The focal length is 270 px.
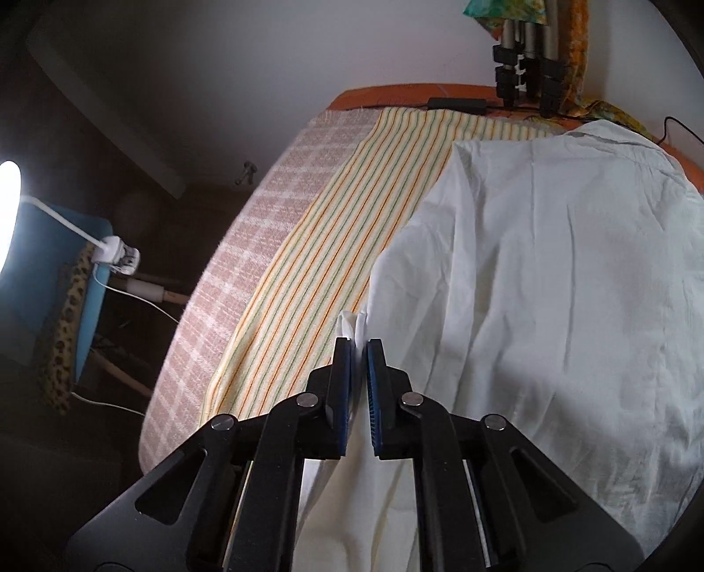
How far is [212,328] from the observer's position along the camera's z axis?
0.236 meters

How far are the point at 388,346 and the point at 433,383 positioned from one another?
3.4 cm

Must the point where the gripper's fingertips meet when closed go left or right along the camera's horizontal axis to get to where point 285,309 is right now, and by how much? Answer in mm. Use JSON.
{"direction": "left", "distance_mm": 55}

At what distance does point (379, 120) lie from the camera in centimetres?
27.2

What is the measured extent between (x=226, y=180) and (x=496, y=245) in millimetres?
1024

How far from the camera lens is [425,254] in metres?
0.165

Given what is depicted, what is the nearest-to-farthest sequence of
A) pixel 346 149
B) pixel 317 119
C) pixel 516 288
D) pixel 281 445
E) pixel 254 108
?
1. pixel 281 445
2. pixel 516 288
3. pixel 346 149
4. pixel 317 119
5. pixel 254 108

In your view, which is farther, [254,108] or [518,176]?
[254,108]

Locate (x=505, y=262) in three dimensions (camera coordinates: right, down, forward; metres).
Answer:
(0.103, -0.010, 0.161)

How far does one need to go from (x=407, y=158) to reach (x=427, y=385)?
19.6 centimetres

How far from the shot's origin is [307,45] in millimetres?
301

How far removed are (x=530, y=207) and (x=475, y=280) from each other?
3.11 inches

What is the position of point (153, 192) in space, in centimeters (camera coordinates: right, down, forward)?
(-102.2, -43.2, 106.8)

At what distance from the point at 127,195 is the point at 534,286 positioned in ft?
4.837

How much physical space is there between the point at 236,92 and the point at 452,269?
0.587 meters

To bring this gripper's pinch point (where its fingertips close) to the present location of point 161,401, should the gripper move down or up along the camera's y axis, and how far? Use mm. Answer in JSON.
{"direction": "down", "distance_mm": 105}

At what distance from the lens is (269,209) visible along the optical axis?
10.91 inches

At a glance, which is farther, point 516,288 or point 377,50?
point 377,50

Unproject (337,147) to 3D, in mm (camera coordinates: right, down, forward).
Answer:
(-17, -146, 282)

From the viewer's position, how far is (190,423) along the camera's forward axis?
0.655 feet

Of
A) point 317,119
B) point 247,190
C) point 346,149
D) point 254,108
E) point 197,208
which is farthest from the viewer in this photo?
point 197,208

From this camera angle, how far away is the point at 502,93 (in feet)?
0.706

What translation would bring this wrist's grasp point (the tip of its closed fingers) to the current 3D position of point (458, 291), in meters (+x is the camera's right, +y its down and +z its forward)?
(0.062, -0.028, 0.025)

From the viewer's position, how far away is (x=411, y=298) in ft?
0.501

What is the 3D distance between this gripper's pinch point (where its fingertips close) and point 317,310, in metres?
0.077

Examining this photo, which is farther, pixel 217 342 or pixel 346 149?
pixel 346 149

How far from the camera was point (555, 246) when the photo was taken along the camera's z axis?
0.476 feet
